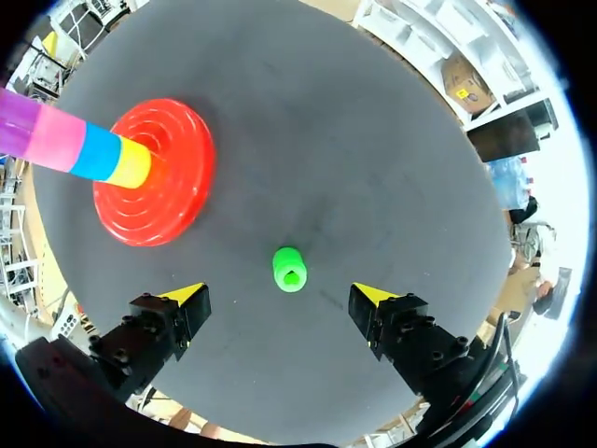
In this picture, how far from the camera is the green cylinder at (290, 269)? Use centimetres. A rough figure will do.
14
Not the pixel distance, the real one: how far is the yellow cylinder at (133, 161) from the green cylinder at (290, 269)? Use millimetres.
169
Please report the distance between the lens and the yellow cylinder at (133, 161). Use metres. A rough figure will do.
0.14
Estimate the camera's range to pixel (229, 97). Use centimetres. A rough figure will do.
19
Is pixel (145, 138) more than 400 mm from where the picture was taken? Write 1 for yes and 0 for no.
0
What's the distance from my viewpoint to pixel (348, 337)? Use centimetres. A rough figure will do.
20
